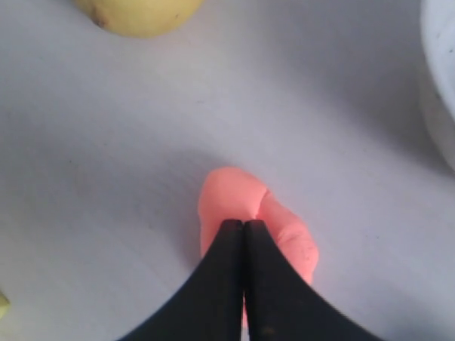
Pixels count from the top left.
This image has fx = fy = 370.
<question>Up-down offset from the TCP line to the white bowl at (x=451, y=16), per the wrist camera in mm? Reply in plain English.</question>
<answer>Estimate: 69 mm up.</answer>
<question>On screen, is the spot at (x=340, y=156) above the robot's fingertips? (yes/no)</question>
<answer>Yes.</answer>
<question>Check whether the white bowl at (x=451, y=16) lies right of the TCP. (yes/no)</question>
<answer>Yes</answer>
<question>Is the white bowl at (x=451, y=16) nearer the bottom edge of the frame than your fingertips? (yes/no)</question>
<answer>No.</answer>
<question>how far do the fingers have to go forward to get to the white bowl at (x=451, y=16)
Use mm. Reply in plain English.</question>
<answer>51 mm in the pointing direction.</answer>
